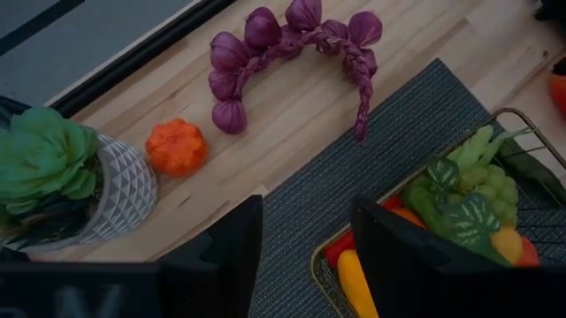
fingers -> the yellow pepper at pixel column 350, row 273: lateral, vertical, depth?
6.4 cm to the right, then 17.5 cm down, then 16.6 cm forward
